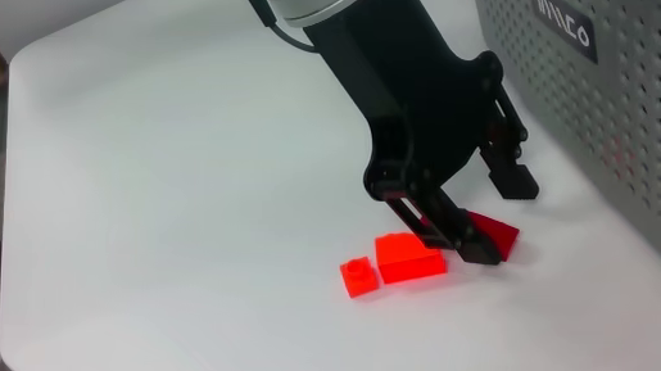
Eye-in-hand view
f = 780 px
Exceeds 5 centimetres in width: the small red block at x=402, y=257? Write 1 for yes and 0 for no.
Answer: 0
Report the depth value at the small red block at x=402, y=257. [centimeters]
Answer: 39.0 centimetres
